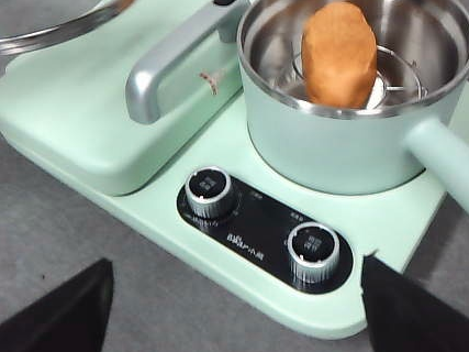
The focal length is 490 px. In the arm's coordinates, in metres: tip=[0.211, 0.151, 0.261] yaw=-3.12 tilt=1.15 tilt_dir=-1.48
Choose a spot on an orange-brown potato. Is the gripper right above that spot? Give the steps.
Orange-brown potato: pixel (337, 54)
Where the gripper would land: below the image
Error right in the image ~ 0.055 m
Error up in the image ~ 0.217 m
Image right, in the arm's axes = (cos(yaw), sin(yaw)) = (cos(-3.12), sin(-3.12)) = (-1.000, -0.022)
Image up, in the arm's axes = (-sin(yaw), cos(yaw)) = (0.022, -1.000)
Move = error right * image right + error up * image up = 0.055 * (-1.000, -0.022) + 0.217 * (0.022, -1.000) = (-0.050, -0.218) m
Goal = tip + move = (0.211, 0.151) + (-0.050, -0.218) = (0.161, -0.067) m
Distance to move = sqrt((-0.050)**2 + (-0.218)**2) = 0.224 m
Lined up (within 0.02 m)? 0.224 >= 0.02, so no
